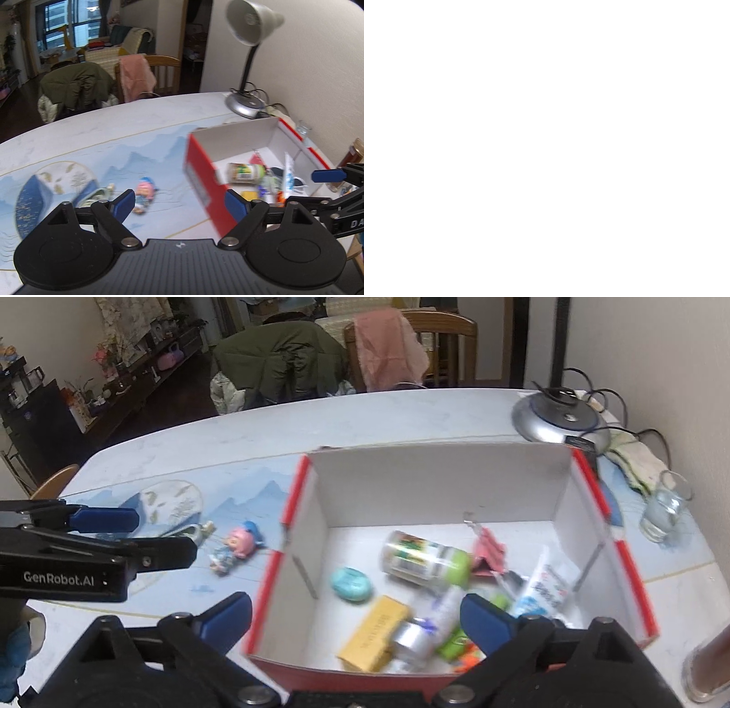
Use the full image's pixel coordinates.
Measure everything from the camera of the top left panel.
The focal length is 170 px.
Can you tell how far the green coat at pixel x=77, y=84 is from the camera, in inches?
37.3 inches
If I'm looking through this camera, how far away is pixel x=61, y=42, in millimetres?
2863 millimetres
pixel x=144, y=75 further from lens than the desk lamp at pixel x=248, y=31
yes
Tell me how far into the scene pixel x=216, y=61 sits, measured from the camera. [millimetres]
989 millimetres
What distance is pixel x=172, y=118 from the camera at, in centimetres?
52.5 centimetres
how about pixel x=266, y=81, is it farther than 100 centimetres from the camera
no
